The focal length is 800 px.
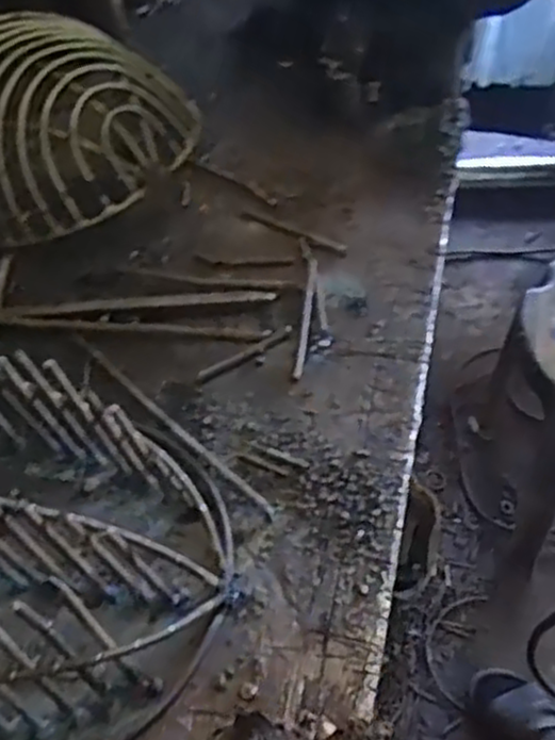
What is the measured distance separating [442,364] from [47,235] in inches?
41.43

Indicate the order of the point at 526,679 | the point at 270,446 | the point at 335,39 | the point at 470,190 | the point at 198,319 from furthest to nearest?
the point at 470,190 → the point at 526,679 → the point at 335,39 → the point at 198,319 → the point at 270,446

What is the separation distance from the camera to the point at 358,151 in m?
0.672

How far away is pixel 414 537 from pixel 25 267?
0.807 meters

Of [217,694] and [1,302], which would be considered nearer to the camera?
[217,694]

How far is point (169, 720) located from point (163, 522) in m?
0.117

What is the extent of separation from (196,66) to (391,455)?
0.481 m

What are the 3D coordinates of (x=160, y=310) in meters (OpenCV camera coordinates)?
(-0.084, -0.043, 0.587)

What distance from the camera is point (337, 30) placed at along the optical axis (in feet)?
2.164

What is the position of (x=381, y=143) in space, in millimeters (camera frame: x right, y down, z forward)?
(88, -191, 672)

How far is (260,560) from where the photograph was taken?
1.523ft

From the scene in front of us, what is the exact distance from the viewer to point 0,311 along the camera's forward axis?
603 mm

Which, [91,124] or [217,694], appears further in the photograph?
[91,124]

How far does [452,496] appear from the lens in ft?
4.595

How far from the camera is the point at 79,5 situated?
0.916m

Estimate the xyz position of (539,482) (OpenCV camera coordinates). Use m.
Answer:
(0.469, 0.202, 1.399)

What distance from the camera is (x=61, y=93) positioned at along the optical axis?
0.610m

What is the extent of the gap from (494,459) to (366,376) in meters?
0.980

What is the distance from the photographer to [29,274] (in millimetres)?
641

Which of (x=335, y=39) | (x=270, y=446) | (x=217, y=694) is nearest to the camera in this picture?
(x=217, y=694)

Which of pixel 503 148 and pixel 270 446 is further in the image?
pixel 503 148

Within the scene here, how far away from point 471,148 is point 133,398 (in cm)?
153.5

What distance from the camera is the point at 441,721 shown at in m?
1.192
